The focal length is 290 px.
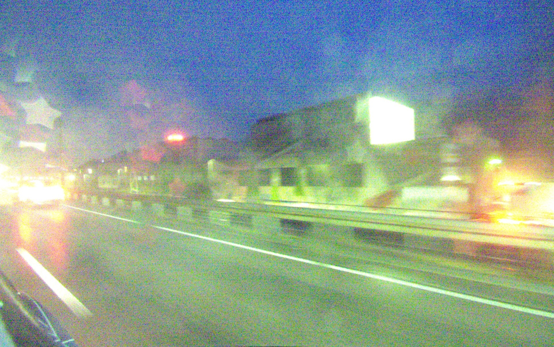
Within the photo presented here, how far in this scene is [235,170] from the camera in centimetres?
4876

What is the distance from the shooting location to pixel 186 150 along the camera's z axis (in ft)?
203

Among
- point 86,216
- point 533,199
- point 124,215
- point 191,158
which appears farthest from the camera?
point 191,158

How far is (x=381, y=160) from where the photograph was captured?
29.7 m

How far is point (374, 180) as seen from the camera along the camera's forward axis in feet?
99.7

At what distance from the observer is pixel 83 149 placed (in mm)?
42654

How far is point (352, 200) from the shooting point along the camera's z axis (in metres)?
32.3

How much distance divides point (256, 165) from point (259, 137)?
13.8ft

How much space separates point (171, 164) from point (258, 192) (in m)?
31.8

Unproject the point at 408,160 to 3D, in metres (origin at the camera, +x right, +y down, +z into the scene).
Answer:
(13.09, -1.13, 27.82)

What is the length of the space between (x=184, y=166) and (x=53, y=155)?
4996cm

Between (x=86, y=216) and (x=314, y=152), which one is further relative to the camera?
(x=314, y=152)

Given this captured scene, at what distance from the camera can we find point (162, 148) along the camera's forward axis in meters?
74.1

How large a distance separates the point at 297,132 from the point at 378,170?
1231 cm

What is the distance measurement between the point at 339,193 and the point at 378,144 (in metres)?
7.10

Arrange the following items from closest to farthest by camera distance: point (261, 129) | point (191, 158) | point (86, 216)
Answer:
point (86, 216) → point (261, 129) → point (191, 158)

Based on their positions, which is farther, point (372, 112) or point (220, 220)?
point (372, 112)

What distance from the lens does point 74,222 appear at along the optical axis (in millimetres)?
9877

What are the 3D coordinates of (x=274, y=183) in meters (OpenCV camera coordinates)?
(0.29, 1.58, 41.76)

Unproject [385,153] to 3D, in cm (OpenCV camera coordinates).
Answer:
(1156, -190, 2943)

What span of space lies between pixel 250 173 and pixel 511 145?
3254 cm

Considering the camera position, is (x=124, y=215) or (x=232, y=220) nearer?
(x=124, y=215)

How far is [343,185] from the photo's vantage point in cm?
3319
